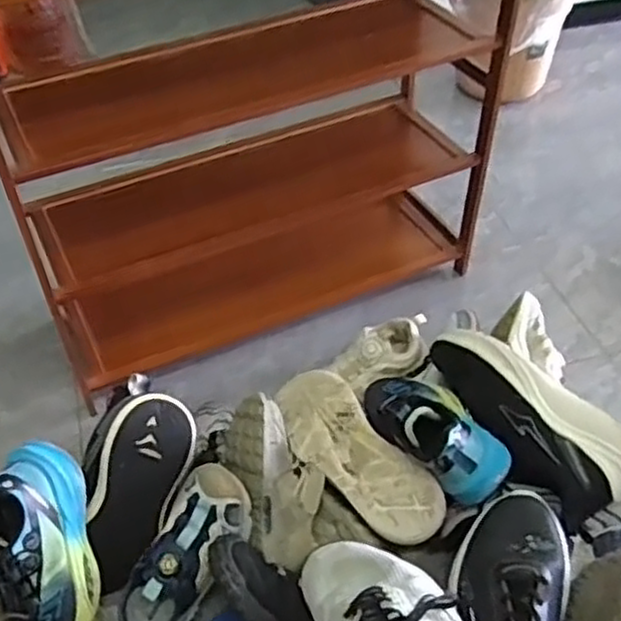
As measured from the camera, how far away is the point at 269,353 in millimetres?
1171

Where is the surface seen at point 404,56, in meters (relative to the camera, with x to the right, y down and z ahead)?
(0.134, -0.364, 1.079)

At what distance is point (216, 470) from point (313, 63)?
65.6 centimetres

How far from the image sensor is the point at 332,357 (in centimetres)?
109.8

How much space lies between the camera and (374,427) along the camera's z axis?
0.92 metres

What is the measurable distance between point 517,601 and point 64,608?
0.46 m

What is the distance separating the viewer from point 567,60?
166.8 cm

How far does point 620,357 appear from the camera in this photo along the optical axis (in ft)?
3.72

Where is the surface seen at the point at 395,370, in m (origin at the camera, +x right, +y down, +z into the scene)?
(0.121, 0.086, 1.044)

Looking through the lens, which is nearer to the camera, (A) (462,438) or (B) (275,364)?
(A) (462,438)

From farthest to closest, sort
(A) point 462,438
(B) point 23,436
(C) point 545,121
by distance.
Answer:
(C) point 545,121 → (B) point 23,436 → (A) point 462,438

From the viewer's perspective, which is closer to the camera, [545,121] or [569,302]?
[569,302]

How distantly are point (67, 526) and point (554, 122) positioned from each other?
51.33 inches

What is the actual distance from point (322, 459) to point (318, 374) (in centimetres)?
14.6

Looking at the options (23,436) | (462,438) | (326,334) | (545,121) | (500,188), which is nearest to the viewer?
(462,438)

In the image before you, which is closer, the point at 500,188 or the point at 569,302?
the point at 569,302

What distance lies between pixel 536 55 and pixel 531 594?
3.927ft

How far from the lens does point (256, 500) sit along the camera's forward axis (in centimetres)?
81.4

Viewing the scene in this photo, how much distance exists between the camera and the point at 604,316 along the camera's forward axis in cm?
120.7

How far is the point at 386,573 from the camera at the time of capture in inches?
27.53

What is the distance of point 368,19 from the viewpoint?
107.2cm

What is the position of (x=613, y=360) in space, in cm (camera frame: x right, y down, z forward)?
(45.7, 7.7, 112.3)

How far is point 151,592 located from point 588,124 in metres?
1.29
